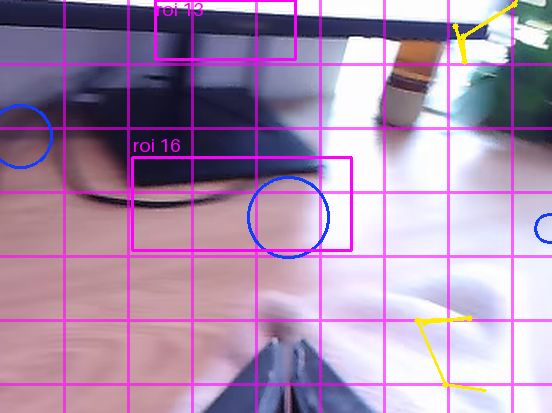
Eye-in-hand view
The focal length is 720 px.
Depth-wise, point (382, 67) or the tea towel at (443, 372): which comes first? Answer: The tea towel at (443, 372).
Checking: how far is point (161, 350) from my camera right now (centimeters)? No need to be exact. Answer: 38 cm.
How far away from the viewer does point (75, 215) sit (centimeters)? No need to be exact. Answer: 48 cm.
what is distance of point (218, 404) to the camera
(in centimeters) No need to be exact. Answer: 10 cm.
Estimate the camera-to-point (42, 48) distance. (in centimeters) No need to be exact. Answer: 60 cm.
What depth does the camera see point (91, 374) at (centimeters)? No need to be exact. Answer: 35 cm.
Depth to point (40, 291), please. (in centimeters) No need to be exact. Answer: 40 cm.
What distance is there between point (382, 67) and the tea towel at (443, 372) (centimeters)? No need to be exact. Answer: 42 cm.
